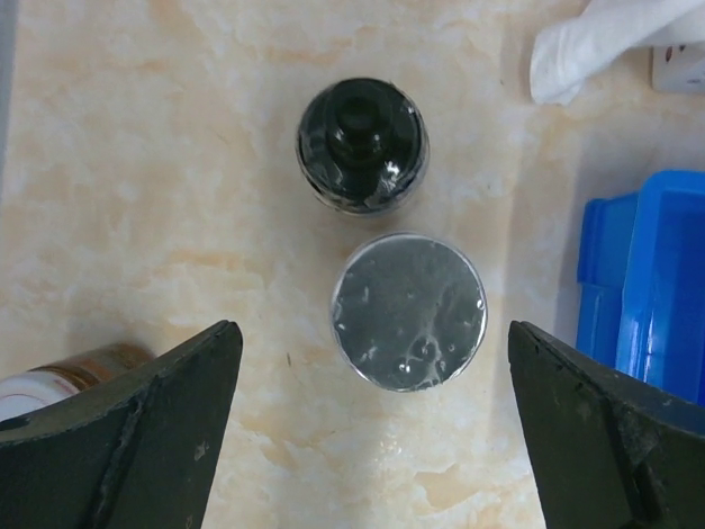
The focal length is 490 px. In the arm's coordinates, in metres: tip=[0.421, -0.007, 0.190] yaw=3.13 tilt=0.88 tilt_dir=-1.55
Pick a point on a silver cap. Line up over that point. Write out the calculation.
Silver cap: pixel (408, 301)
Where the gripper would land: (374, 326)
Gap right in the picture ~ 0.012 m
Gap up in the picture ~ 0.009 m
Picture right, in the arm's axes = (cos(yaw), sin(yaw)) = (cos(3.13), sin(3.13)) = (-1.000, 0.012)
Picture up, in the arm's axes = (-sin(yaw), cos(yaw)) = (-0.012, -1.000)
Move = gap right * picture right + gap up * picture up = 0.012 * (-1.000, 0.012) + 0.009 * (-0.012, -1.000) = (-0.012, -0.009) m
Goal = tip + move = (0.421, -0.007) + (-0.012, -0.009) = (0.409, -0.016) m
Length of the move = sqrt((-0.012)**2 + (-0.009)**2) = 0.015 m
Lined up before moving (within 0.02 m)? 0.015 < 0.02, so yes
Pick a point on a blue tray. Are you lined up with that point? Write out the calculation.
Blue tray: pixel (687, 244)
Where the gripper would land: (374, 326)
Gap right in the picture ~ 0.198 m
Gap up in the picture ~ 0.040 m
Picture right, in the arm's axes = (cos(yaw), sin(yaw)) = (cos(3.13), sin(3.13)) = (-1.000, 0.012)
Picture up, in the arm's axes = (-sin(yaw), cos(yaw)) = (-0.012, -1.000)
Move = gap right * picture right + gap up * picture up = 0.198 * (-1.000, 0.012) + 0.040 * (-0.012, -1.000) = (-0.198, -0.038) m
Goal = tip + move = (0.421, -0.007) + (-0.198, -0.038) = (0.223, -0.045) m
Length of the move = sqrt((-0.198)**2 + (-0.038)**2) = 0.202 m
Lined up (within 0.02 m)? 0.202 >= 0.02, so no
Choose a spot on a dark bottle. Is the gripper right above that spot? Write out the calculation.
Dark bottle: pixel (362, 134)
Where the gripper would land: (374, 326)
Gap right in the picture ~ -0.005 m
Gap up in the picture ~ 0.071 m
Picture right, in the arm's axes = (cos(yaw), sin(yaw)) = (cos(3.13), sin(3.13)) = (-1.000, 0.012)
Picture up, in the arm's axes = (-sin(yaw), cos(yaw)) = (-0.012, -1.000)
Move = gap right * picture right + gap up * picture up = -0.005 * (-1.000, 0.012) + 0.071 * (-0.012, -1.000) = (0.004, -0.071) m
Goal = tip + move = (0.421, -0.007) + (0.004, -0.071) = (0.425, -0.078) m
Length of the move = sqrt(0.004**2 + (-0.071)**2) = 0.071 m
Lined up (within 0.02 m)? 0.071 >= 0.02, so no
